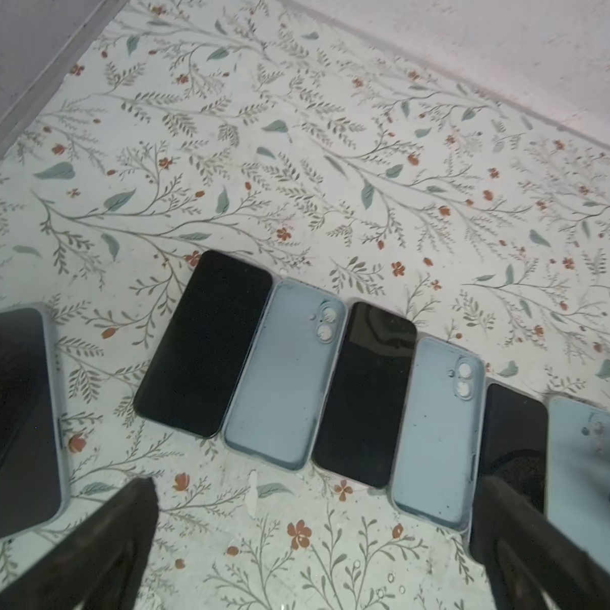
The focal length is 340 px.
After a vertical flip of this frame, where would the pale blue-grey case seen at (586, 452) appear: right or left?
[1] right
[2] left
[1]
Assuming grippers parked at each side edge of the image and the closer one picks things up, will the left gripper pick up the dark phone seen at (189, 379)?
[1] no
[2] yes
[2]
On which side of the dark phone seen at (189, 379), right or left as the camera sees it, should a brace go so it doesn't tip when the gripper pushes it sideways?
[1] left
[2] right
[1]
